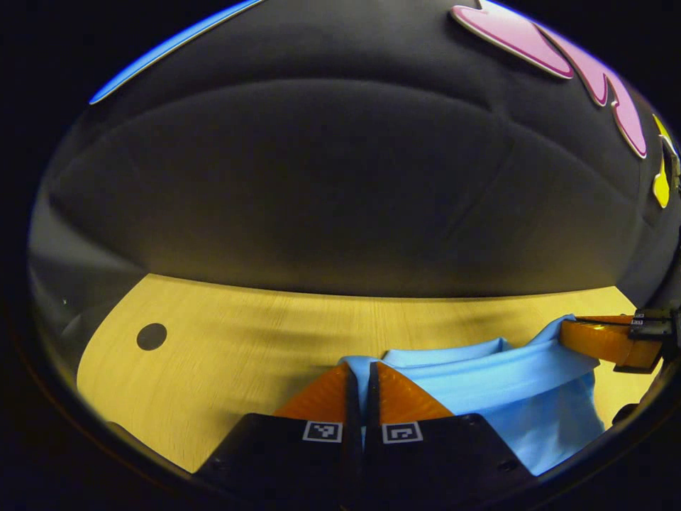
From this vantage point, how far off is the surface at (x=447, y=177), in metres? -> Estimated at 0.155 m.
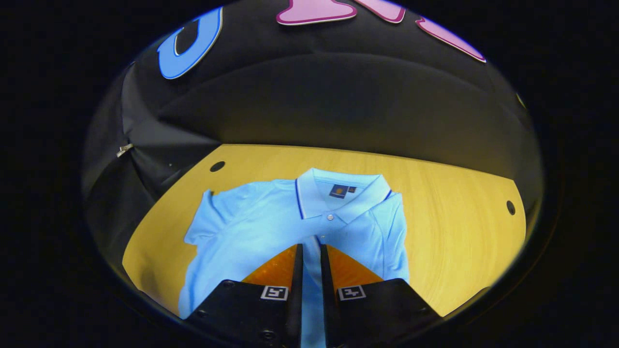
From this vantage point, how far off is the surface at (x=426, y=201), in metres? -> Estimated at 0.216 m.
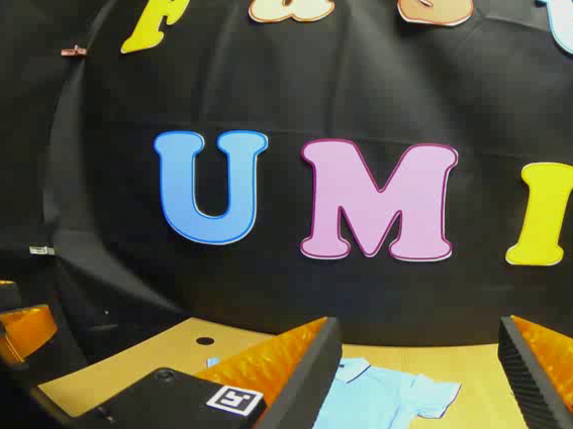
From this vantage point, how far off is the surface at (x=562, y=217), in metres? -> Estimated at 0.575 m.
